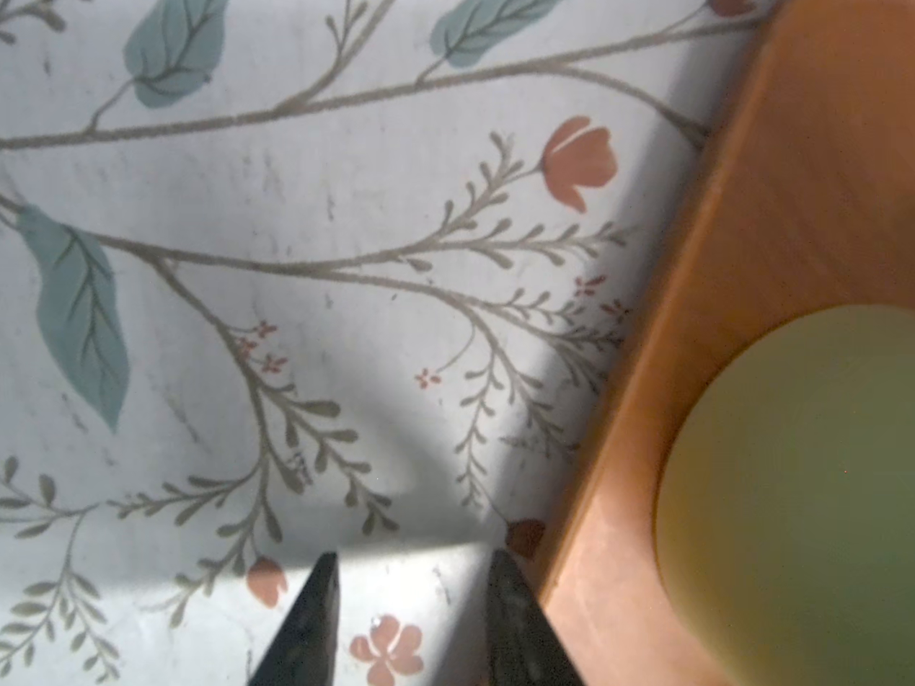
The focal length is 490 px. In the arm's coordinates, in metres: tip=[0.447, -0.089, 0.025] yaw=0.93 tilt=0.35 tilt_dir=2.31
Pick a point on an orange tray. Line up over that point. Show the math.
Orange tray: at (904, 173)
Where the gripper would land: (404, 553)
Offset right in the image: about 0.103 m
Offset up in the image: about 0.074 m
Image right, in the arm's axes = (cos(yaw), sin(yaw)) = (cos(0.93), sin(0.93)) = (0.598, 0.802)
Image up, in the arm's axes = (-sin(yaw), cos(yaw)) = (-0.802, 0.598)
Move = offset right * image right + offset up * image up = 0.103 * (0.598, 0.802) + 0.074 * (-0.802, 0.598) = (0.002, 0.127) m
New position = tip + move = (0.447, -0.089) + (0.002, 0.127) = (0.449, 0.038) m
Length of the move = sqrt(0.002^2 + 0.127^2) = 0.127 m
Lined up to begin with (within 0.02 m)? 0.127 >= 0.02, so no
